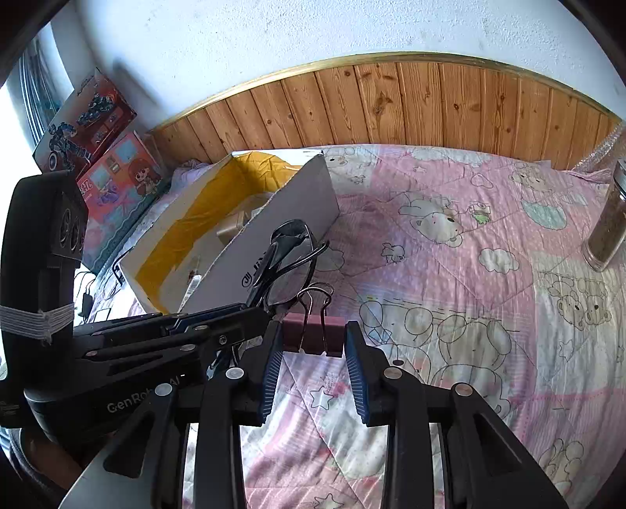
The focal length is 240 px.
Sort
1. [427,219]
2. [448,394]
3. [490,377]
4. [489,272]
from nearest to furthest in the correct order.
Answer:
[448,394], [490,377], [489,272], [427,219]

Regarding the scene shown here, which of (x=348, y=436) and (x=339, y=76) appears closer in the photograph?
(x=348, y=436)

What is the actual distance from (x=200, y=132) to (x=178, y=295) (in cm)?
54.4

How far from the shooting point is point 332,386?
0.745 ft

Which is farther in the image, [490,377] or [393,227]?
[393,227]

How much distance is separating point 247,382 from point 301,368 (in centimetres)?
19.2

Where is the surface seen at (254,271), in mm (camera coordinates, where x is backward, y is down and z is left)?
(-262, 8, 64)

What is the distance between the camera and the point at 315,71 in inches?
15.59

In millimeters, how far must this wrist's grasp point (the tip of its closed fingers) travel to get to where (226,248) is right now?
134

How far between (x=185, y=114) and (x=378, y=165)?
607mm

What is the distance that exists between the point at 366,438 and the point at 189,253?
403 mm

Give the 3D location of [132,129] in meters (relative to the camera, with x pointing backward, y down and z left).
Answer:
(-0.591, -0.491, 0.657)

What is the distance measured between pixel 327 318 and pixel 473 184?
391 mm

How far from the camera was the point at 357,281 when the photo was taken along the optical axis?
0.300 meters

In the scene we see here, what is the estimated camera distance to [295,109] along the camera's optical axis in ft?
1.620

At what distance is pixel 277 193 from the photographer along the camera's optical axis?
0.839 feet

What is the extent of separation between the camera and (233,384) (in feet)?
0.227

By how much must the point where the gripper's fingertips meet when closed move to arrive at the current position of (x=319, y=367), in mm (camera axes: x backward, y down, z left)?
(-116, 76, -6)

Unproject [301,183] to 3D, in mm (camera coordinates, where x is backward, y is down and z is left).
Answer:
(-284, -98, 14)

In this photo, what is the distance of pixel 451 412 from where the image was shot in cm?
5.7

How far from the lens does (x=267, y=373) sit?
79 millimetres

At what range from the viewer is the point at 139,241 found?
31.9cm

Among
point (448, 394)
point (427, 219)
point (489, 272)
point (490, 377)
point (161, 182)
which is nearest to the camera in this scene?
point (448, 394)

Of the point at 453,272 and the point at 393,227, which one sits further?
the point at 393,227

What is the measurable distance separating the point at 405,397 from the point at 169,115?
2.944 ft

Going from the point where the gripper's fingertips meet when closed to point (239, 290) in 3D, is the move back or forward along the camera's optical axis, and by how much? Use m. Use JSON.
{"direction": "forward", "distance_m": 0.122}

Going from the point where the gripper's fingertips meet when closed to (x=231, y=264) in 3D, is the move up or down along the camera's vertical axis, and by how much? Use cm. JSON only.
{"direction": "up", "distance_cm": 3.7}
